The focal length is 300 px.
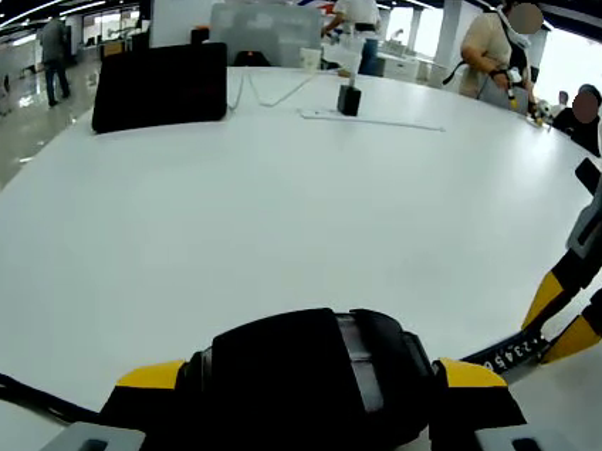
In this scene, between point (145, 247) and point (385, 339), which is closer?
point (385, 339)

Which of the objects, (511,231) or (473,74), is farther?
(473,74)

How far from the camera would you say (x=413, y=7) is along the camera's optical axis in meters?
4.87

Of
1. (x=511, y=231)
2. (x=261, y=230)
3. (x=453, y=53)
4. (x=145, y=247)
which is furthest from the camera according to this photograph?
(x=453, y=53)

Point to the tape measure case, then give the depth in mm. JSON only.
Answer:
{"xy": [298, 427], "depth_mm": 61}

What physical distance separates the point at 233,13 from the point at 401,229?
116.2cm

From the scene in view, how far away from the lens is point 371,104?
658 millimetres

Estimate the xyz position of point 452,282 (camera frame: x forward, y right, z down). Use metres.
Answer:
(0.219, 0.122, 0.047)

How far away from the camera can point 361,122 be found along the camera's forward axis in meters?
0.53

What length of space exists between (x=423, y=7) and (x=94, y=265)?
7.16m

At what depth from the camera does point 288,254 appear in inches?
9.11

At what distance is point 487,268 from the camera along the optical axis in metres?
0.23

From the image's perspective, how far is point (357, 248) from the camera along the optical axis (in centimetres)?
24.3

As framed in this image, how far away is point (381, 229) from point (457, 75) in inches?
63.87

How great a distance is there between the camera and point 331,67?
1024 mm

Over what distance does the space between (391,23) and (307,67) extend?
593.0 cm

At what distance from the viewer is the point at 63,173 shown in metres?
0.30

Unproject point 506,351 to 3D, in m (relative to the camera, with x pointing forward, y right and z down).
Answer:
(0.143, 0.126, 0.079)
